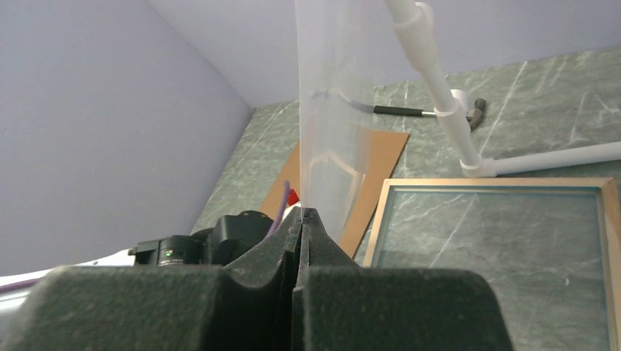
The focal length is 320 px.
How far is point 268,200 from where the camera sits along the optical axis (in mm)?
796

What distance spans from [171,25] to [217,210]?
1.755 feet

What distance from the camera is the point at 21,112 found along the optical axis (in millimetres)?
639

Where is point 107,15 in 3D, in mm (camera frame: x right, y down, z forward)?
(-505, -383, 759)

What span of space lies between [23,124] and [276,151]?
0.548 meters

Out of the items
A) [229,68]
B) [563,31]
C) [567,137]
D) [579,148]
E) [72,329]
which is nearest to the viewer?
[72,329]

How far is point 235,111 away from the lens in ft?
3.483

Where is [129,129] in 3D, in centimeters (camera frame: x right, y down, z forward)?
(-47.4, -11.4, 80.0)

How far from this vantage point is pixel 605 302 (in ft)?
1.242

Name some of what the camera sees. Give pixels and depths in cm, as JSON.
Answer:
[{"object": "white pipe stand", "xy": [433, 73], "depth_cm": 37.0}]

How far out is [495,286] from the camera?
0.446 m

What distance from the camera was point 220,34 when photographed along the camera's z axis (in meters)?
0.857

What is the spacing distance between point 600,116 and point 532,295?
1.008 ft

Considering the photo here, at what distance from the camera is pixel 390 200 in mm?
611

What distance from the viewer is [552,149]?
1.660ft

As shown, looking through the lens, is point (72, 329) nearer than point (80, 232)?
Yes

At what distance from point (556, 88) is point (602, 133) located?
11.8 centimetres

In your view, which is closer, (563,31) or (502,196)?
(502,196)
